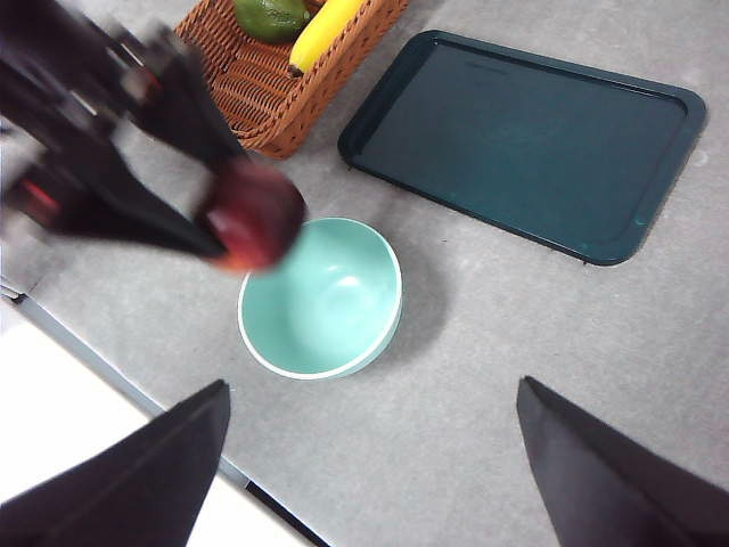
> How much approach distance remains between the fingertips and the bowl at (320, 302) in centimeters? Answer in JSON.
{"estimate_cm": 25.6}
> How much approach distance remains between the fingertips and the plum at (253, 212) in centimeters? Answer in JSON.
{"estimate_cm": 12.6}
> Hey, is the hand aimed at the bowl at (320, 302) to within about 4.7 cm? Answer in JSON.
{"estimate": false}
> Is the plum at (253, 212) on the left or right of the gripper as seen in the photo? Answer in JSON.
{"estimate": "left"}
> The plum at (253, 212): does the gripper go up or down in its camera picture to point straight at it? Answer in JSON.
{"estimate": "up"}
